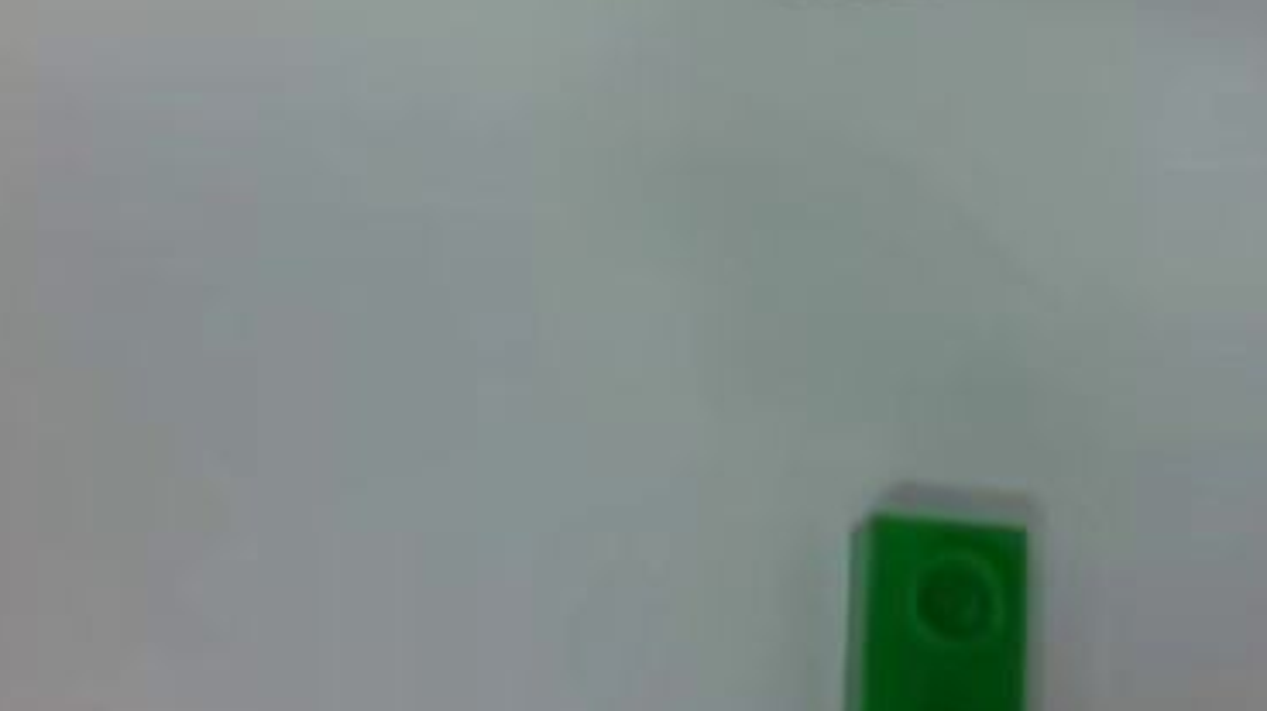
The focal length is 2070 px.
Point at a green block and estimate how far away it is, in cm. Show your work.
Pixel: (942, 688)
Opposite edges: (846, 675), (1028, 680)
Span in pixels = √((1028 - 846)² + (680 - 675)²) = 182 px
Actual span ≈ 1.7 cm
Distance from the camera = focal length × actual span / span in pixels = 2070 × 1.7 / 182 = 19.3 cm
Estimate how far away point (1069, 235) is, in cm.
21.5
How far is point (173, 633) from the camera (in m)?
0.198
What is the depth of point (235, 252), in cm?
20.9
